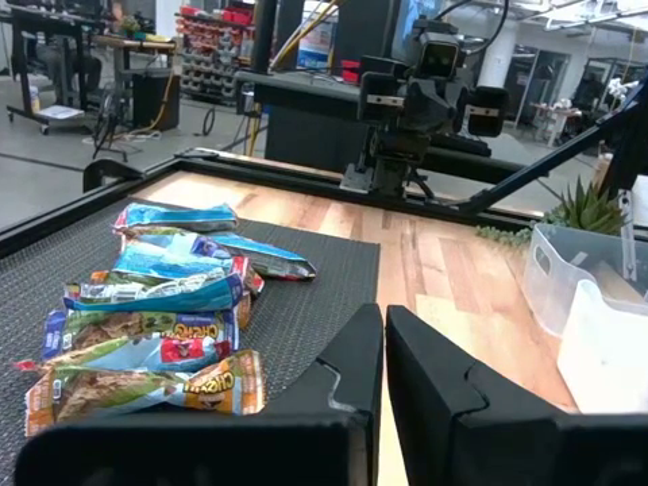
What depth would a depth sensor at the camera report for the surface at (452, 346)?
A: 80 millimetres
B: 48 millimetres
A
Which is at a greater distance from the camera, the surface at (122, 366) or the surface at (593, 315)?
A: the surface at (122, 366)
B: the surface at (593, 315)
B
I want to know how far the surface at (189, 111) is from the camera.
A: 2606 millimetres
B: 5906 millimetres
C: 3923 millimetres
C
Checking: how far is the surface at (122, 366) from the surface at (552, 363)?
A: 1480 millimetres
B: 445 millimetres
C: 2698 millimetres
D: 812 millimetres
B
Which is more close to camera, the surface at (12, 436) or the surface at (272, 266)?
A: the surface at (272, 266)
B: the surface at (12, 436)
B
From where this photo was taken, how far away is the surface at (552, 363)?
A: 488 millimetres
B: 240 millimetres
A
Give the 3D distance separating the surface at (452, 346) and the surface at (593, 315).
A: 424 millimetres
B: 194 millimetres
A
